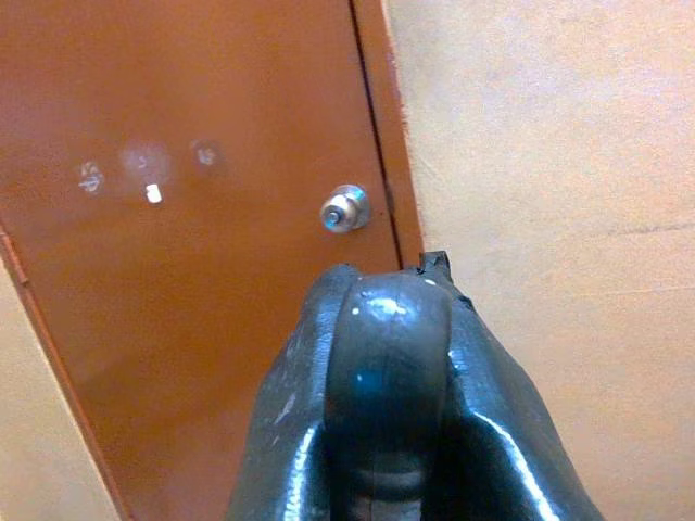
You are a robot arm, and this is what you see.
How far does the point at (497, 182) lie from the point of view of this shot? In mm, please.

approx. 502 millimeters

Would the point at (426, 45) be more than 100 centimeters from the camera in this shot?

no

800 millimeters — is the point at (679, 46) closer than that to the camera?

yes

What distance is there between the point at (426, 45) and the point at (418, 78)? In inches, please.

approx. 1.4 inches

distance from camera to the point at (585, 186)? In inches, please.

approx. 18.6 inches

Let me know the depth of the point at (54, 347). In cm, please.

approx. 89.5 centimeters

